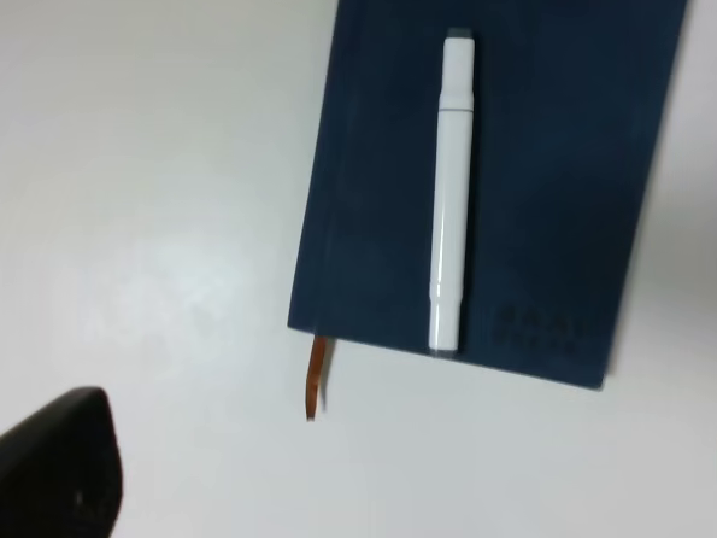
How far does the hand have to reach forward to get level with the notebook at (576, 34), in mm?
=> 246
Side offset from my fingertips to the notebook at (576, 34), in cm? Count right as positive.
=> 8.2
